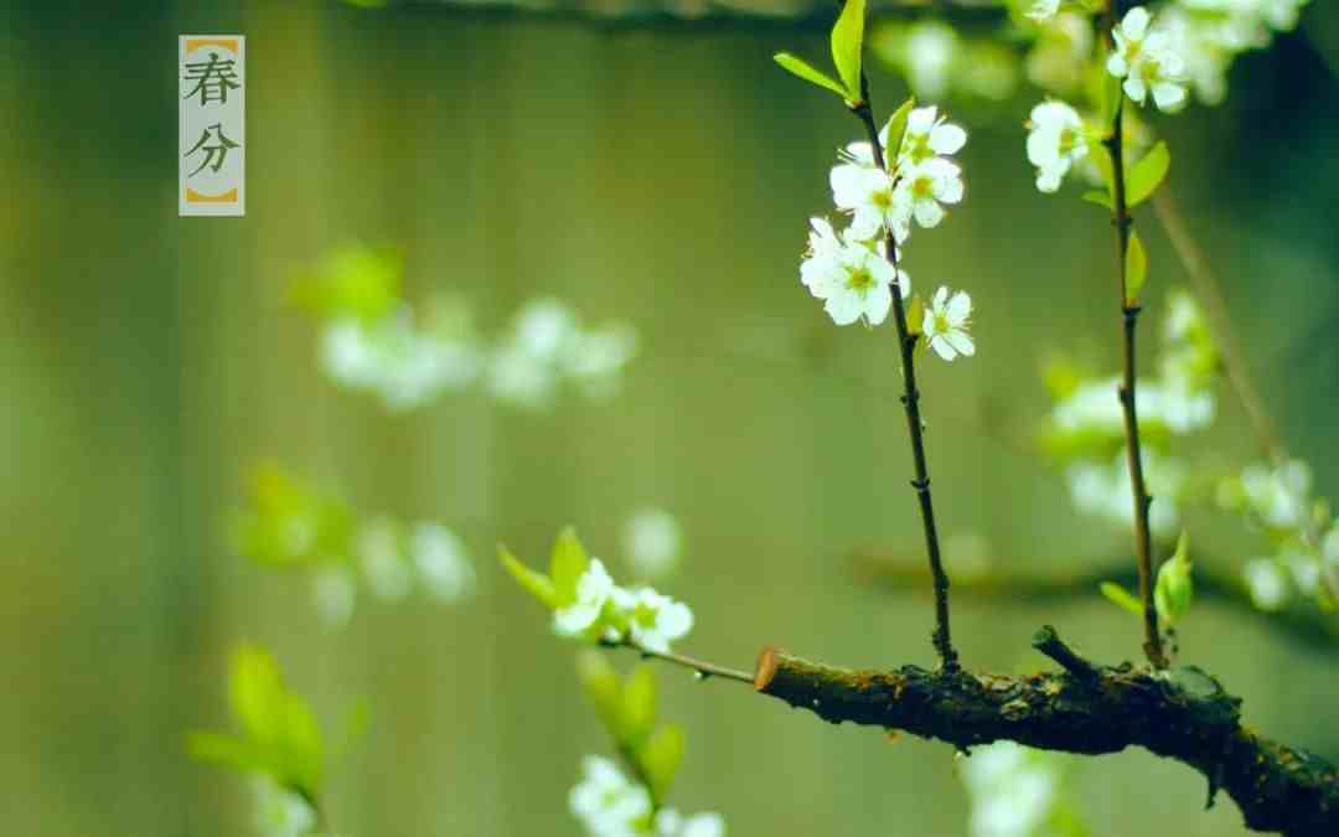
The thin twig at (913, 416) length? A rough figure will do.
134 mm
Determine the length of the blossom cluster at (890, 223). A rough figure will do.
49 mm
I'd like the real length of the green leaf at (257, 693), please. A rough figure will do.
27 mm
Judging by the image, how wide do you think the white blossom at (849, 277) is? A rough figure will do.
24 mm
what depth is the green leaf at (257, 693) at
A rough figure will do.
496 mm
In three-dimensional space, how far apart are the white blossom at (849, 277) and the blossom cluster at (890, 223)? A rough figure will do.
16 mm
